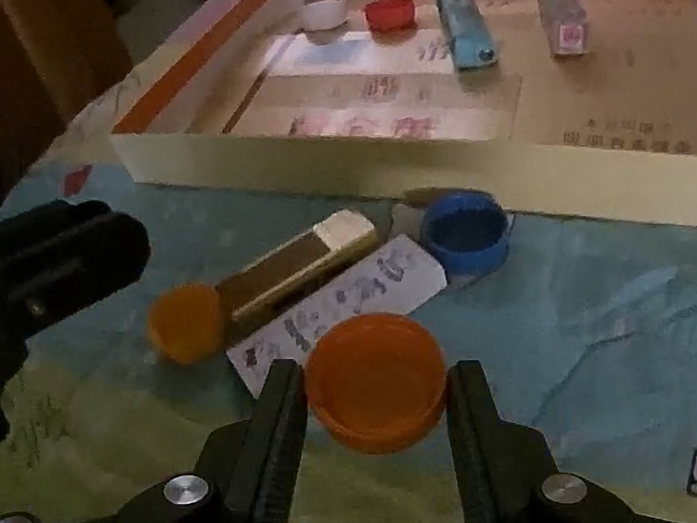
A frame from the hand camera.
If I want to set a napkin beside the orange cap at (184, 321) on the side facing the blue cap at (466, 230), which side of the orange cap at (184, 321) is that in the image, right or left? right
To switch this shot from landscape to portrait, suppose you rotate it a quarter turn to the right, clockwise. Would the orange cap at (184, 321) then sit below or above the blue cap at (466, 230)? above
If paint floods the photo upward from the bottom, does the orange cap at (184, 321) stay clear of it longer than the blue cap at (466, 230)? no
